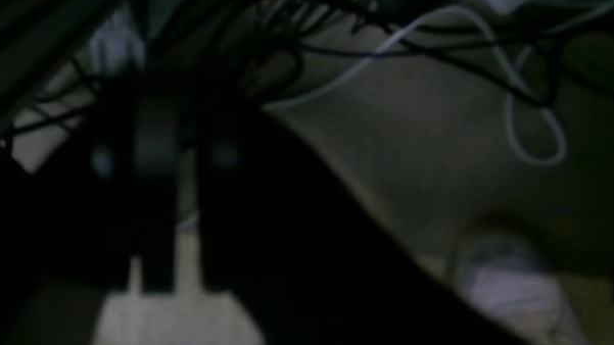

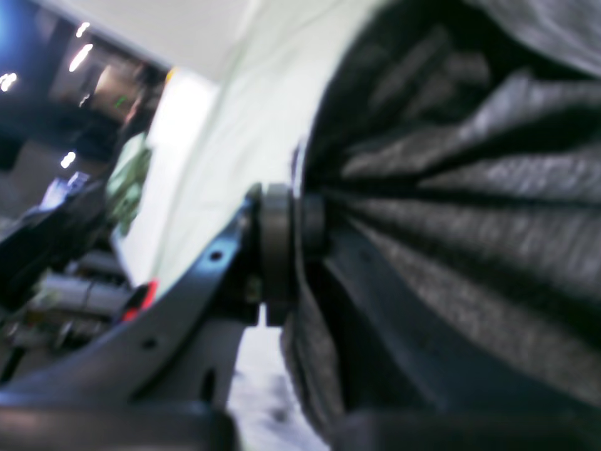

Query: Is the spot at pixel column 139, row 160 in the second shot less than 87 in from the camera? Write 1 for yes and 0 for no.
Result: 1
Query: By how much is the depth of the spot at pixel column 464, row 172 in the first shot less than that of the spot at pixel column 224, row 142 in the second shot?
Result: 2.9 in
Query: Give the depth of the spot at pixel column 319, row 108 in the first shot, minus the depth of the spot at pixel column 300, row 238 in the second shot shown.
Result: 12.2 in
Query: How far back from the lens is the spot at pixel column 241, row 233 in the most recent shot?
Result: ~3.6 in
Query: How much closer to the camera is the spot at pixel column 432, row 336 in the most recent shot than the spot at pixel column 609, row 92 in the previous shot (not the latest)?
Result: 13.5 in
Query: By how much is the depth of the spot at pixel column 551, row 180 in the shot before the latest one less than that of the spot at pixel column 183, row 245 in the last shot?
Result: 2.6 in
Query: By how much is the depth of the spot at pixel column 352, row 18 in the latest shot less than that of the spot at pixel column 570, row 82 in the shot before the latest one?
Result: 2.8 in
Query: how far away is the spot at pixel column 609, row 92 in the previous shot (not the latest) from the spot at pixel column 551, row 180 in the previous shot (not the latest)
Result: ~2.8 in
